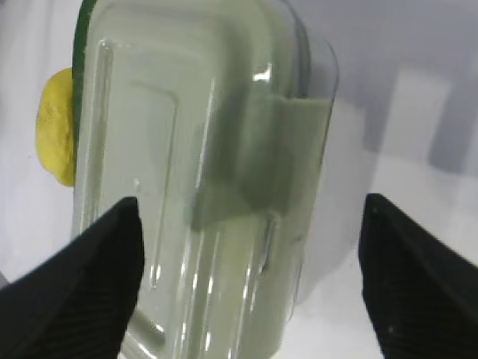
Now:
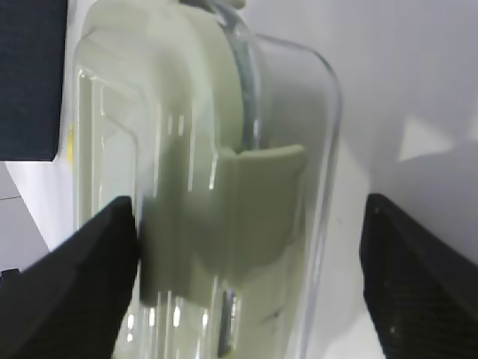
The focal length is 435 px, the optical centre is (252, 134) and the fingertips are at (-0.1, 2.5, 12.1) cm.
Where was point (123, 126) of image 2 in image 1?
[158, 89]
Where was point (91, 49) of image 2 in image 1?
[118, 20]
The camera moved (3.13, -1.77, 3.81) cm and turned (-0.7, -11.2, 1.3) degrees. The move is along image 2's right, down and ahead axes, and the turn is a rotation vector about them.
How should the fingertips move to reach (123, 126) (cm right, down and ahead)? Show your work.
Match in image 1: (158, 89)
Lens distortion: small
Without the rotation = (158, 89) rotated by (0.7, 11.2, -1.3) degrees = (243, 86)
Shift in x = 243 - 123 = 120 px
Pixels from centre = 243 - 252 = -9 px
Depth = (focal length * move right - pixels from centre * move ahead) / shift = (435 * 3.13 - (-9) * 3.81) / 120 = (1361.55 - (-34.29)) / 120 = 1395.84 / 120 = 11.6 cm
Right of the camera = (x - centre x) * depth / focal length = (123 - 252) * 11.6 / 435 = -3.4 cm
Down from the camera = (y - centre y) * depth / focal length = (126 - 134) * 11.6 / 435 = -0.2 cm
From the fingertips = (right, down, depth) - fingertips = (-3.4, -0.2, 11.6) - (-0.1, 2.5, 12.1) = (-3.3, -2.7, -0.5) cm
Between the fingers? no
